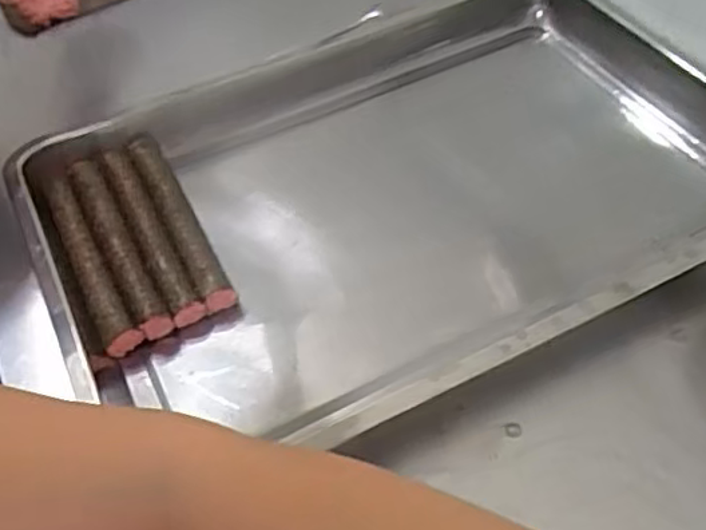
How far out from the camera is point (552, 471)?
48.8 centimetres

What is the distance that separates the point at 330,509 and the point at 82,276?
390mm

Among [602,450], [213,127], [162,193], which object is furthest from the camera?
[213,127]

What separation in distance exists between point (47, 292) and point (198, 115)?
0.223 metres

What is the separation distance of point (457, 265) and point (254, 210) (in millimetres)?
177

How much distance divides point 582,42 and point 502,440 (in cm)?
45.8

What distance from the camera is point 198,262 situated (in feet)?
1.925

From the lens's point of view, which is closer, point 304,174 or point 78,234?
point 78,234

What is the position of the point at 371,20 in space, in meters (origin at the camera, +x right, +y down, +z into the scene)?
(0.019, -0.253, 0.776)

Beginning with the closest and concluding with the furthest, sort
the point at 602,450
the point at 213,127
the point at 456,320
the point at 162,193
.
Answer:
the point at 602,450 < the point at 456,320 < the point at 162,193 < the point at 213,127

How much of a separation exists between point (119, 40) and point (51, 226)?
0.356 meters

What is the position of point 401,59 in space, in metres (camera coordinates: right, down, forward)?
(0.049, -0.206, 0.751)

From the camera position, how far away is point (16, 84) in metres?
0.916

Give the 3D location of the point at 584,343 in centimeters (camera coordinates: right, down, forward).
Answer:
(17.7, 6.0, 57.1)

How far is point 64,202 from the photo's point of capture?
639 millimetres

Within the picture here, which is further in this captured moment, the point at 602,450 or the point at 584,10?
the point at 584,10

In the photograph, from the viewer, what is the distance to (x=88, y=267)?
23.23 inches

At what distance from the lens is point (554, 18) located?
767mm

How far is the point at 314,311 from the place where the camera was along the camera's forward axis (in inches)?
22.29

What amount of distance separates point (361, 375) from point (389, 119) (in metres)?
0.299

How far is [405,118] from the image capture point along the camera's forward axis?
0.737 metres

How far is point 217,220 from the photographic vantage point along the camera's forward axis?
64.1 centimetres
